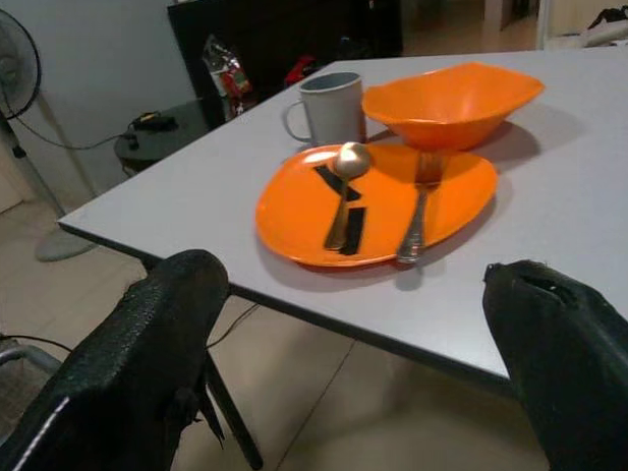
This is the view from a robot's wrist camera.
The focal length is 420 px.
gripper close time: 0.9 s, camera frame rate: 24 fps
Q: Range to the point at <462, 129>? (Unit: cm)
A: The depth is 41.5 cm.
Q: As seen in the photo, which lies farther from the camera: the spoon at <344, 169> or the fork at <418, 205>?
A: Looks like the spoon.
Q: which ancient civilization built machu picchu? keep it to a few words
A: the inca
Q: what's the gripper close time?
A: 0.9 s
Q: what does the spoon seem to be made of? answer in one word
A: metal
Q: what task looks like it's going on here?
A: it looks like the gripper is setting or clearing dishes on a table.
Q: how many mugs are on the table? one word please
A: one
